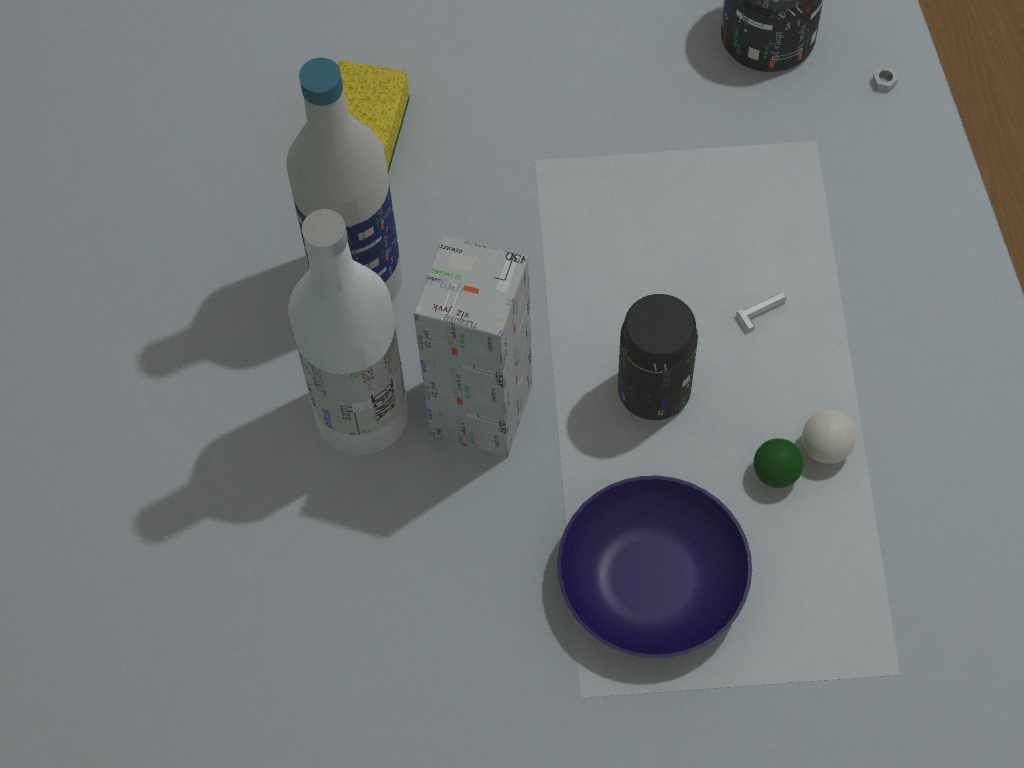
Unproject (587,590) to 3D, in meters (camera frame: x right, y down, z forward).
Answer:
(0.059, 0.161, 1.612)

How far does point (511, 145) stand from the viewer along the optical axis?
1804 millimetres

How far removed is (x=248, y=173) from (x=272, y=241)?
73mm

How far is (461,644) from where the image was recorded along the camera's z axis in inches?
63.23

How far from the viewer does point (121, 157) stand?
1808mm

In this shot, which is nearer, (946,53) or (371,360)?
(371,360)

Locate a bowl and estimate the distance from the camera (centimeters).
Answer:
[654, 566], 162.6 centimeters

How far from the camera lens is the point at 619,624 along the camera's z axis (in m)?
1.602

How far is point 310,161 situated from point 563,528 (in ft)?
1.164

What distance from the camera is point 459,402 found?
1606 millimetres

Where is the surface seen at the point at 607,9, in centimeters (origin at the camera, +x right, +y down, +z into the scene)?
(8.6, -33.8, 186.5)

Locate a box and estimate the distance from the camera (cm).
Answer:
(475, 344), 150.5 cm

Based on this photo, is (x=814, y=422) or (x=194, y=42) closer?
(x=814, y=422)

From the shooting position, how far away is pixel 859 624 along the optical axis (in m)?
1.606

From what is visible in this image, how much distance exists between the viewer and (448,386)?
158.5 cm

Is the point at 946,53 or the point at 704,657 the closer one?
the point at 704,657

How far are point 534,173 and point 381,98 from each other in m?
0.147

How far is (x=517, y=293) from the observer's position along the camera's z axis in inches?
59.23

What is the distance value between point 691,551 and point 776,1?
47.3 cm
